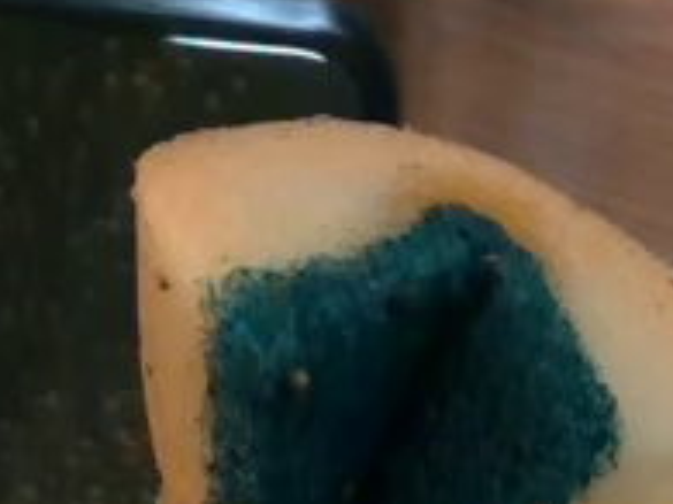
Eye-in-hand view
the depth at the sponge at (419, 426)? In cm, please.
It's about 8.2 cm away.

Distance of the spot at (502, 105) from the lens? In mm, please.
About 294 mm from the camera.

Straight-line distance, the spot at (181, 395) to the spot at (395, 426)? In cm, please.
~1.6 cm

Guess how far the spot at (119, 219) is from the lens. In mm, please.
The spot at (119, 219) sits about 296 mm away.

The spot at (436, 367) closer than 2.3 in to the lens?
no

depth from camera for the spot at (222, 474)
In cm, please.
I'd estimate 8.0 cm.

